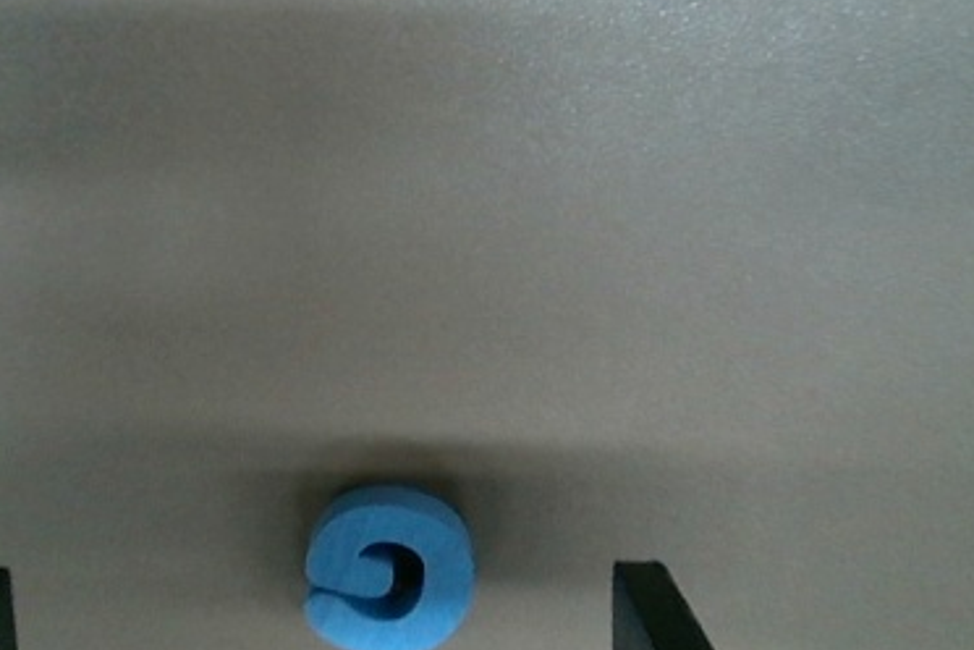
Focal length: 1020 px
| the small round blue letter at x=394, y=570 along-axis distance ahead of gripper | 15 mm. |
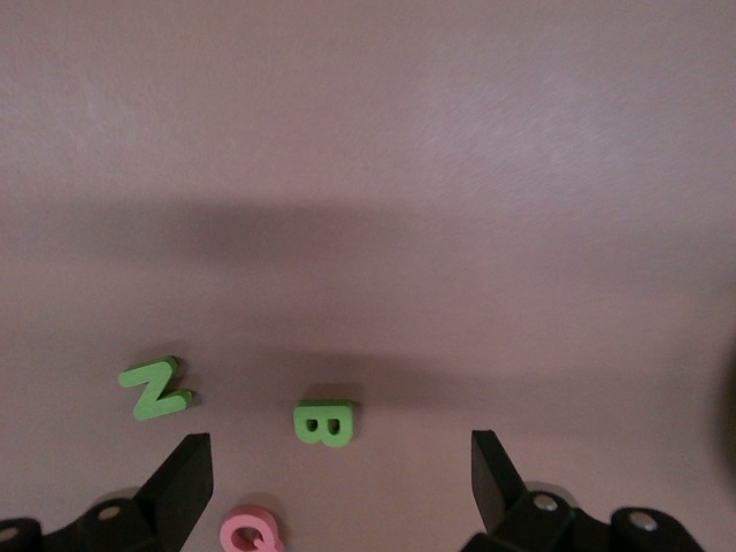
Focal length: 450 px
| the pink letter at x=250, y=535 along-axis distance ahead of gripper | 82 mm. |
